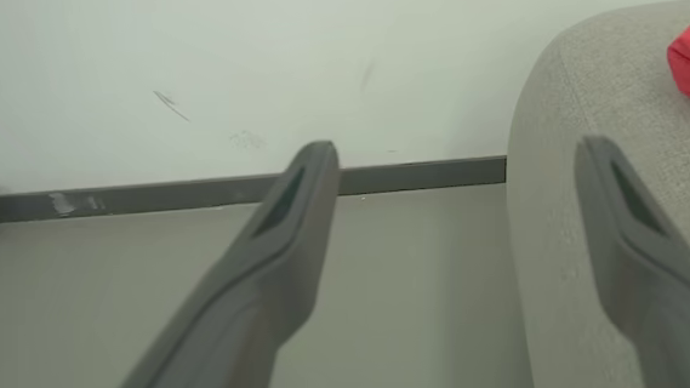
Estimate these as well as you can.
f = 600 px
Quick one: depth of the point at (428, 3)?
Around 0.707 meters

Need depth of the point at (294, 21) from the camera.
Around 0.742 meters

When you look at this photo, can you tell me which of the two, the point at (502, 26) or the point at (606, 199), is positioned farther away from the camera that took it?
The point at (502, 26)

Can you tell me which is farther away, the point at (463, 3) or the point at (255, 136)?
The point at (255, 136)

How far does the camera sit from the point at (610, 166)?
Around 0.095 meters

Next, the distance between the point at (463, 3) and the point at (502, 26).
Around 0.056 meters

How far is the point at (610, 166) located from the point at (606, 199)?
Around 0.008 meters

